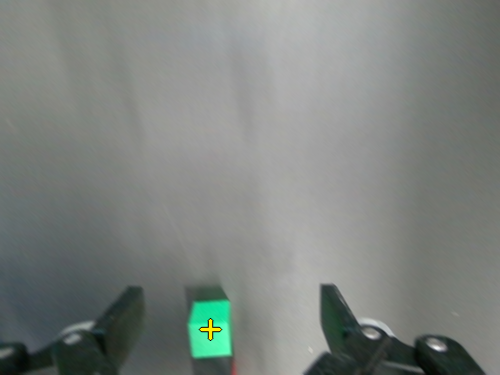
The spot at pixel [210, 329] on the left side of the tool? yes
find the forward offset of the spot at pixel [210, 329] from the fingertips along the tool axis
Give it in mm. For the fingertips to be even with the spot at pixel [210, 329], the arm must advance 88 mm.
